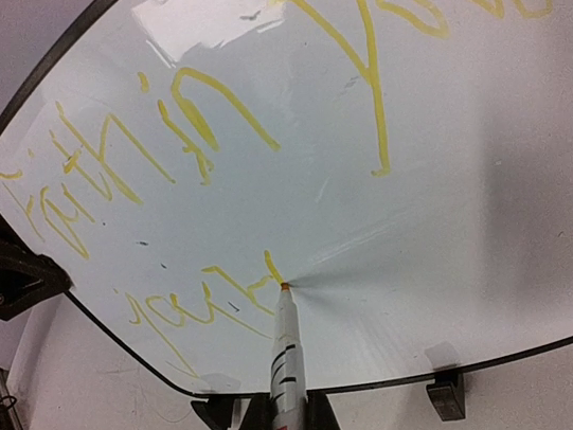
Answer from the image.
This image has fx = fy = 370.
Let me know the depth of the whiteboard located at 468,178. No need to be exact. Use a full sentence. In this image, the depth of the whiteboard located at 468,178 is roughly 105 mm.
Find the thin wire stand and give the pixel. The camera can't see the thin wire stand from here.
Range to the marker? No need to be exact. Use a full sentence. The range from the camera to the marker is 101 mm.
